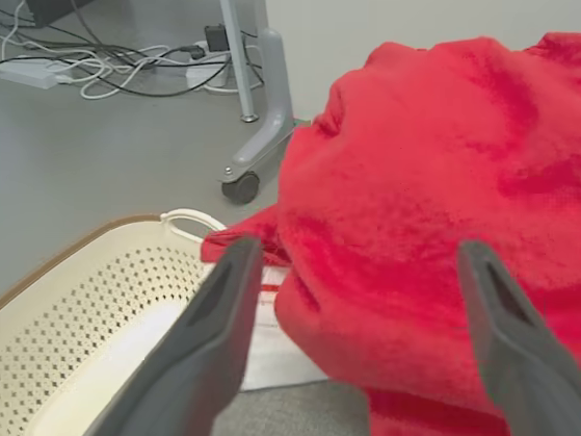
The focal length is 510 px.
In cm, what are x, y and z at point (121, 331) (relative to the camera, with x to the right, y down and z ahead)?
(-21.3, 14.6, 69.3)

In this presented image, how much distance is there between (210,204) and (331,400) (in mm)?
741

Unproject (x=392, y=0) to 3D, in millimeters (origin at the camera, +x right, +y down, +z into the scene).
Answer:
(148, -318, 733)

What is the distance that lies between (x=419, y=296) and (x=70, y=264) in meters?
0.583

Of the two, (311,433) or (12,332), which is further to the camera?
(12,332)

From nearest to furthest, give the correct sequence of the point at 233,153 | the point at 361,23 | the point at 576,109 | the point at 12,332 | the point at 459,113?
the point at 576,109
the point at 459,113
the point at 12,332
the point at 361,23
the point at 233,153

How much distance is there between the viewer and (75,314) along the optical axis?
0.665 meters

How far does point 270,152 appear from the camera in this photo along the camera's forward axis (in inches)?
38.34

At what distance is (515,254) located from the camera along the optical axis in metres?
0.150

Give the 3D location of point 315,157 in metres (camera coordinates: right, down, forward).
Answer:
(0.010, -0.024, 0.203)

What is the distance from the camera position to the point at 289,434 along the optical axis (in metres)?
0.205

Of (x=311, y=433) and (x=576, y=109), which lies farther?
(x=311, y=433)

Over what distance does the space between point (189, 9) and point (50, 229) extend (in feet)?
3.278

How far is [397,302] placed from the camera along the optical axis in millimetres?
160

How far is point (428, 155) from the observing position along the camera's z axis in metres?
0.178

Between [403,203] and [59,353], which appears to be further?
[59,353]

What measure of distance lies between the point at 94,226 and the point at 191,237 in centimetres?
33.2

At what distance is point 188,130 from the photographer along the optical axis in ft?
3.689

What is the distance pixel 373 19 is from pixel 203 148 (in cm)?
45.2

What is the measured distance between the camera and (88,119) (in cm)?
122.1

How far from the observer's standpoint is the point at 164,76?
4.355 feet

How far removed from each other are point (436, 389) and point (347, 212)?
0.067 m

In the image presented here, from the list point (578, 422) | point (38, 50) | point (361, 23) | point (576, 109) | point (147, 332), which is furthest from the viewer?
point (38, 50)
